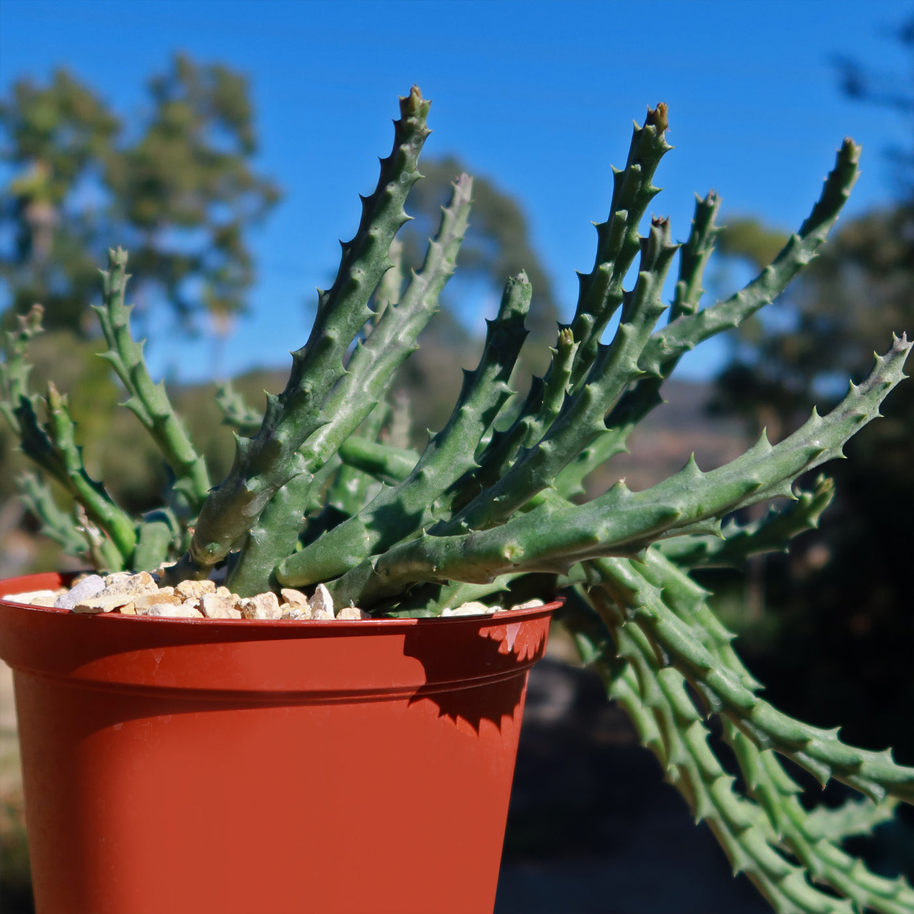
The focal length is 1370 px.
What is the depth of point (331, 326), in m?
0.34
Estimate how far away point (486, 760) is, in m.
0.37
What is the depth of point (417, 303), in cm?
39.4
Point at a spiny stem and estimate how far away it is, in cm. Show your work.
Position in the image: (146, 390)
Edges: (108, 251), (198, 511)
Size in pixels = √((198 − 108)² + (511 − 251)²) = 275 px
Actual size ≈ 8.3 cm
Depth = focal length × actual size ÷ size in pixels = 1370 × 8.3 ÷ 275 = 41.3 cm
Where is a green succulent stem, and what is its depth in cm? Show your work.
Position in the image: (313, 361)
Edges: (207, 573), (426, 102)
Size in pixels = √((426 − 207)² + (573 − 102)²) = 519 px
Actual size ≈ 13.0 cm
Depth = focal length × actual size ÷ size in pixels = 1370 × 13.0 ÷ 519 = 34.3 cm
